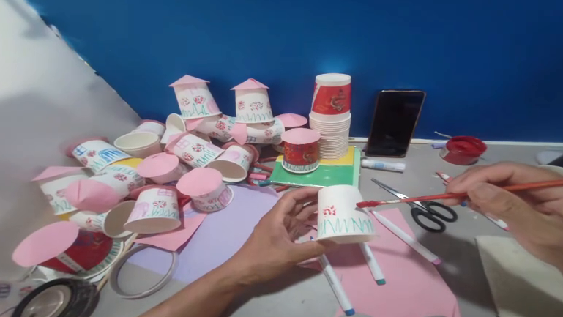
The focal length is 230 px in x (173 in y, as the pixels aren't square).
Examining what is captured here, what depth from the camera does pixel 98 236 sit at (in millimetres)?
327

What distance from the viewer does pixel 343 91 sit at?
0.350 metres

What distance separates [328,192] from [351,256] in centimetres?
13.4

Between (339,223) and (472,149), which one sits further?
(472,149)

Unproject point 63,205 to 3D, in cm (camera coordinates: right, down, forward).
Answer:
(-31.1, 8.9, 35.4)

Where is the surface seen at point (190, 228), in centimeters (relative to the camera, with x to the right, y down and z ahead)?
(-14.0, 14.4, 37.1)

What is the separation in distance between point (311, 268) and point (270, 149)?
0.949 ft

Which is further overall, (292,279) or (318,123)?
(318,123)

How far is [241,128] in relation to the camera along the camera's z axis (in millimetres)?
399

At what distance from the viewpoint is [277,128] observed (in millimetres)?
417

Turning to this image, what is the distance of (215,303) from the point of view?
0.244 metres

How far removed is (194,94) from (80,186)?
0.753ft

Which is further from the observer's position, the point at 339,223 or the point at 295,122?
the point at 295,122

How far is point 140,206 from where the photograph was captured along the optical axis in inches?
13.46

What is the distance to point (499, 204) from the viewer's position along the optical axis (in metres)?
0.158

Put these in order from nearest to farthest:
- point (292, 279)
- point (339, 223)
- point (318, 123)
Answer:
point (339, 223), point (292, 279), point (318, 123)

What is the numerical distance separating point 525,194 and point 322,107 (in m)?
0.276

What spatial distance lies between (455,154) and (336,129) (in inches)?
9.02

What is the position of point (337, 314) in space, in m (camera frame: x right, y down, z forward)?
(0.066, 0.241, 0.268)

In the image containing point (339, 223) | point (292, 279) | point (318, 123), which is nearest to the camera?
point (339, 223)

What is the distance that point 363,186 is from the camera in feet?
1.330

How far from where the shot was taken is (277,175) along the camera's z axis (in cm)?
43.3

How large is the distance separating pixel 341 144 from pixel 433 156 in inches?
7.48
